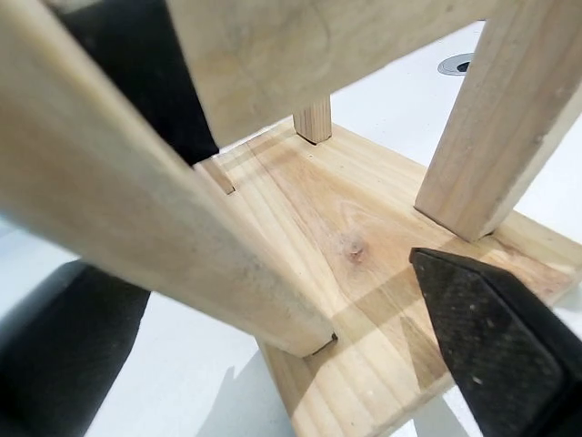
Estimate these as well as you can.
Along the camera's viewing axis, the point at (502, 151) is 99 mm out.
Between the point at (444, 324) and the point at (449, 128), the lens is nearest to the point at (444, 324).
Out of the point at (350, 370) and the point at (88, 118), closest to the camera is the point at (88, 118).
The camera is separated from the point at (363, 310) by 117 mm.
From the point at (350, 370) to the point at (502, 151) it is 96 mm.
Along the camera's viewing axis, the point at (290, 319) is 83 mm out.
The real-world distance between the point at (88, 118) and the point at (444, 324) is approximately 92 mm.
